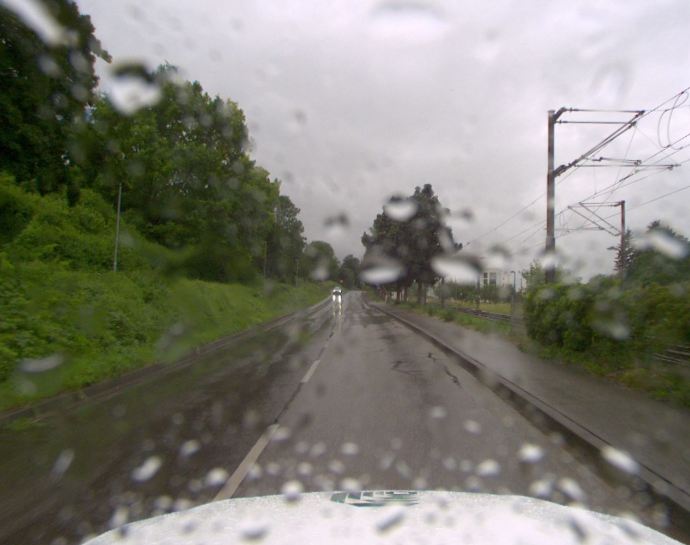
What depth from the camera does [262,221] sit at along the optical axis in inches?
1770

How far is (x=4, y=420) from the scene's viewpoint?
250 inches

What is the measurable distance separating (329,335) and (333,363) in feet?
24.6

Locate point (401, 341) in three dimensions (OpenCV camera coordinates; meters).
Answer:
(1.85, 2.16, 16.64)

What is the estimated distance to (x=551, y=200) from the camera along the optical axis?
15649mm

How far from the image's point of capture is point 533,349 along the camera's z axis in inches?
457

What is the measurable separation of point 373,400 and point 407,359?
4933mm

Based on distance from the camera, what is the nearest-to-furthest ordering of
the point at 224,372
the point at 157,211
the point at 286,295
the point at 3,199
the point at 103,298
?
the point at 224,372 → the point at 103,298 → the point at 3,199 → the point at 157,211 → the point at 286,295

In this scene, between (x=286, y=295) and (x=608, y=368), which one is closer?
(x=608, y=368)

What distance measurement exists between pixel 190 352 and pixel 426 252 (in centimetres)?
3113

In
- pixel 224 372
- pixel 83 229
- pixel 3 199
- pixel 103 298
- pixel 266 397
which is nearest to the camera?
pixel 266 397

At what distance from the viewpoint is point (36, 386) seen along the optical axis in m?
7.62

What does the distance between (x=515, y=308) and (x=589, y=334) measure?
577 cm

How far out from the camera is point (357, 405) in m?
7.13

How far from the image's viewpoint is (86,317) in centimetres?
1065

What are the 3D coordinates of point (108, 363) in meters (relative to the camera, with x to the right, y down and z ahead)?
(-4.02, 1.54, 9.18)

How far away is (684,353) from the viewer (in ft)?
23.1

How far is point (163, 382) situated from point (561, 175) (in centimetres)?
1290

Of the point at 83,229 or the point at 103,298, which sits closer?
the point at 103,298

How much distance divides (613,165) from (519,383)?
11202 millimetres

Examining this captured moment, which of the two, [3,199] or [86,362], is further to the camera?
[3,199]

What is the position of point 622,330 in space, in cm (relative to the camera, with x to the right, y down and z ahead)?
(462, 95, 855)

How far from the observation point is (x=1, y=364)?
25.1 feet
